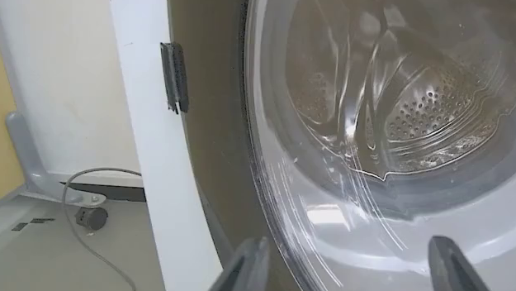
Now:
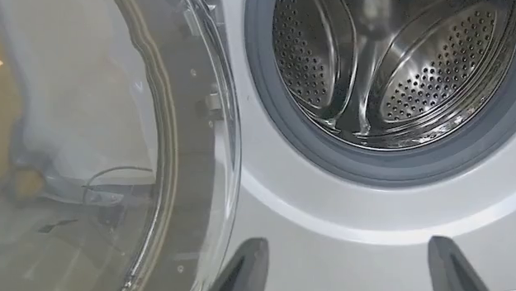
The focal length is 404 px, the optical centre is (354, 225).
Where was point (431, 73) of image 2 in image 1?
[435, 98]
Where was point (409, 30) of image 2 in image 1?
[418, 53]
